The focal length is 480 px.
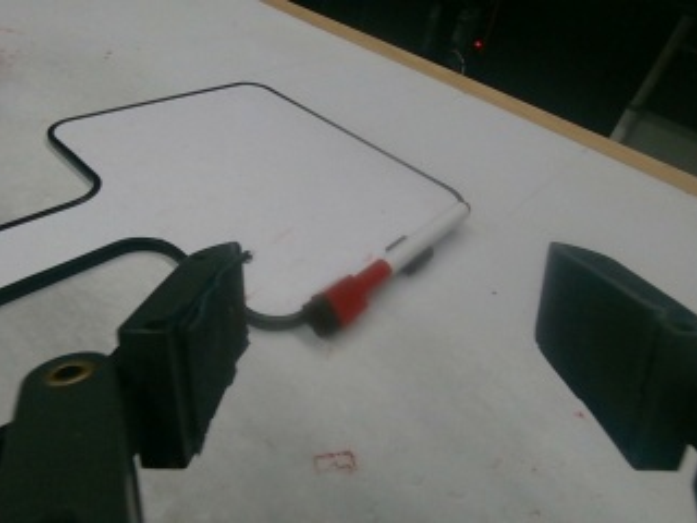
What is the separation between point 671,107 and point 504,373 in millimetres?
1594

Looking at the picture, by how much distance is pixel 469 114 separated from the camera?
1.313 feet

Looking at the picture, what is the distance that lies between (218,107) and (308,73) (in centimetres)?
11.6

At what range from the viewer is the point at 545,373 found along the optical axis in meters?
0.199

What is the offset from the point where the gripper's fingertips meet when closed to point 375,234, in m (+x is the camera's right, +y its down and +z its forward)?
(0.004, -0.021, 0.135)

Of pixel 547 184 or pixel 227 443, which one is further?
pixel 547 184

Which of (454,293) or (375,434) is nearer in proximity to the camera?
(375,434)

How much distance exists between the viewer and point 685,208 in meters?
0.337

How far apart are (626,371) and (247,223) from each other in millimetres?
191

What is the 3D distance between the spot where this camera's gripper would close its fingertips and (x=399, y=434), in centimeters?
7.8

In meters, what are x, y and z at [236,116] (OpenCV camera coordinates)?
(-0.076, -0.099, 0.322)

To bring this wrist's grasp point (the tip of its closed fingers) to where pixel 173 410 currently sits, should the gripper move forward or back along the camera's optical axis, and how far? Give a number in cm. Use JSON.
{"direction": "back", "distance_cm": 4.3}

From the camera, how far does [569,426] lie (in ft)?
0.593

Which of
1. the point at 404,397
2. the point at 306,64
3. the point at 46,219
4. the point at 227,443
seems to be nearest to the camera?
the point at 227,443

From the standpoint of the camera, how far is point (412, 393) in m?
0.181

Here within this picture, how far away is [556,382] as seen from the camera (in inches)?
7.73

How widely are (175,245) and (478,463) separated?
15.6 cm

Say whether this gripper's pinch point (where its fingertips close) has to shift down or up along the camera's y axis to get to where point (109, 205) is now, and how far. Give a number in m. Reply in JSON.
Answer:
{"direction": "up", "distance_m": 0.033}

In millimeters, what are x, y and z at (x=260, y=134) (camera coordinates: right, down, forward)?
(-57, -83, 309)

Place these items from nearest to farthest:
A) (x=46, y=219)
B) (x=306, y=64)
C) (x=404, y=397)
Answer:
1. (x=404, y=397)
2. (x=46, y=219)
3. (x=306, y=64)

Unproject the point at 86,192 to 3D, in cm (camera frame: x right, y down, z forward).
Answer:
(-13.3, -3.5, 24.1)

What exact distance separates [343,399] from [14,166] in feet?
0.700

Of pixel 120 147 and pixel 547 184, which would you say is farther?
pixel 547 184

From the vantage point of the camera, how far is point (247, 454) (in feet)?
0.504

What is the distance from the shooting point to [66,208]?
0.223m

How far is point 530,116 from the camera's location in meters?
0.474

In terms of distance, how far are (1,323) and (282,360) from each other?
10.4 cm
